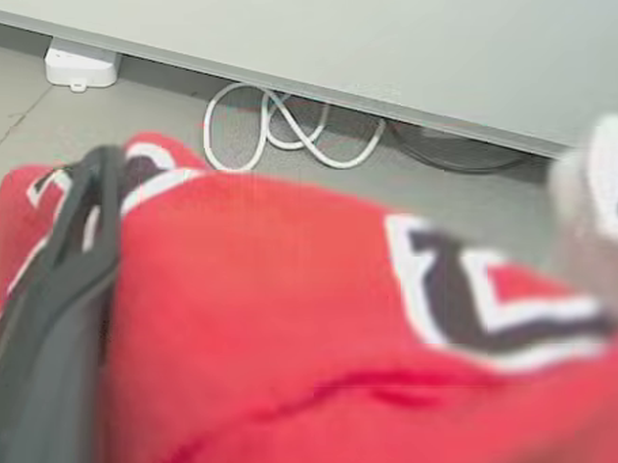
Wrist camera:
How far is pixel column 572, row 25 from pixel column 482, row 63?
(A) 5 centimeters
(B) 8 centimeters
(B) 8 centimeters
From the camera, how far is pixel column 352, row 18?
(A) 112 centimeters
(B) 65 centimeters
(B) 65 centimeters
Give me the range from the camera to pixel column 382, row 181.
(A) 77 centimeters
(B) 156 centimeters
(A) 77 centimeters
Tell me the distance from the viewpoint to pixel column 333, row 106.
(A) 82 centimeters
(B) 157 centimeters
(A) 82 centimeters
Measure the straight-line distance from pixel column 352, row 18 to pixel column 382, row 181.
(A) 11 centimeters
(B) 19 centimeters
(B) 19 centimeters
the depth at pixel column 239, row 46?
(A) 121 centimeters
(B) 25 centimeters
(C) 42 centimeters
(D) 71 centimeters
(D) 71 centimeters
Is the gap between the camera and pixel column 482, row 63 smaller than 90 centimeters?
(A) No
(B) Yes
(B) Yes
